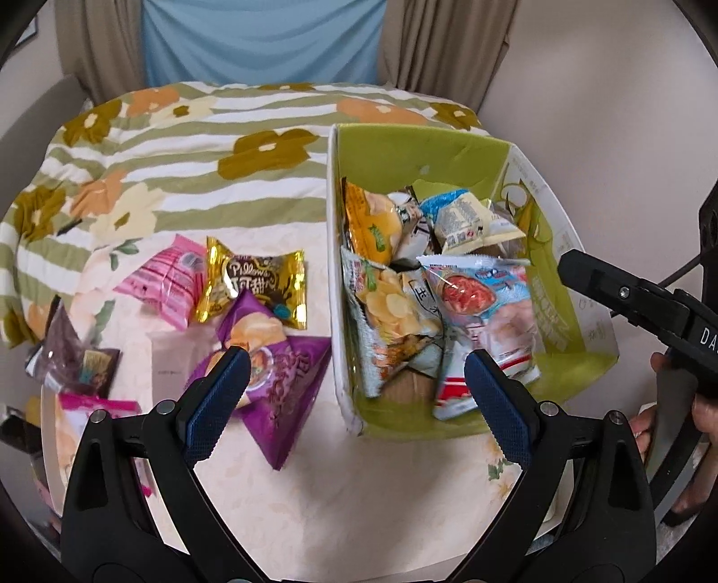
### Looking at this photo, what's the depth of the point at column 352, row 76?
around 1.027 metres

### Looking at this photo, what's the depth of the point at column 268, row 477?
around 0.195 metres

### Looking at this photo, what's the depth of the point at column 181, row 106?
around 0.721 metres

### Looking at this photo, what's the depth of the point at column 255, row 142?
around 0.674 metres

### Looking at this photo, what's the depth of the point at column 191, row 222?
around 0.538 metres

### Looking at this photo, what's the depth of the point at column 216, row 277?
around 0.233 metres

